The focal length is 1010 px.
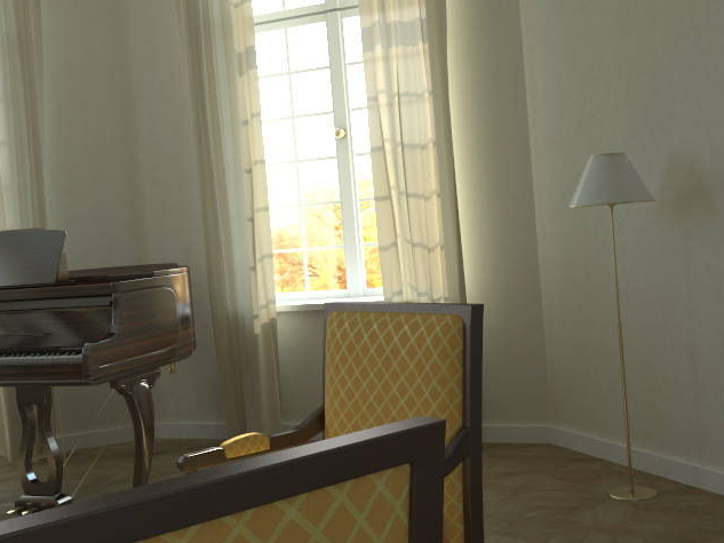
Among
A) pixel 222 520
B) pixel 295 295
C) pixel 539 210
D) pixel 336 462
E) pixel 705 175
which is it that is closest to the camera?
pixel 222 520

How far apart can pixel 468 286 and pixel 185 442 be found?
2136 millimetres

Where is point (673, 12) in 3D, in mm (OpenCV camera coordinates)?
(1394, -1165, 4599)

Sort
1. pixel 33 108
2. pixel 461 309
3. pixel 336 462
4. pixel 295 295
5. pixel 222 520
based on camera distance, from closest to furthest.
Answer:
pixel 222 520, pixel 336 462, pixel 461 309, pixel 33 108, pixel 295 295

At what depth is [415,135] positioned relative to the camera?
5.79m

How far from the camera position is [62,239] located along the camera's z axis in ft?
15.7

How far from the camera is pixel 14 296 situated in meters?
4.74

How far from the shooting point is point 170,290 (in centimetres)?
490

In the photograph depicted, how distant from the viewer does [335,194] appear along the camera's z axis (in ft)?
21.5

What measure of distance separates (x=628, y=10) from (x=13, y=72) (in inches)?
147

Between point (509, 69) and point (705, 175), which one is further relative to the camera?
point (509, 69)

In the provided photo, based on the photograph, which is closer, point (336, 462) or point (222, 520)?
point (222, 520)

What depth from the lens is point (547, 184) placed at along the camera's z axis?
563 cm

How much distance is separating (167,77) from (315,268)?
5.20ft

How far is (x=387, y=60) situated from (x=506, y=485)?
2475 mm

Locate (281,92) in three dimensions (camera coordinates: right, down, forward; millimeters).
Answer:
(-527, -1182, 6641)

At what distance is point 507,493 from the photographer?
4857mm

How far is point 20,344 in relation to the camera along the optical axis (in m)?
4.73

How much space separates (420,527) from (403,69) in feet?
15.9

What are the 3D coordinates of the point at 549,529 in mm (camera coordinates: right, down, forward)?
(776, 1072, 4264)

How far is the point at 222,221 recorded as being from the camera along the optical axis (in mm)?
6334

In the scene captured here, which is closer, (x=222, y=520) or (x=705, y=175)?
(x=222, y=520)

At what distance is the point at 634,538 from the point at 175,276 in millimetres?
2411
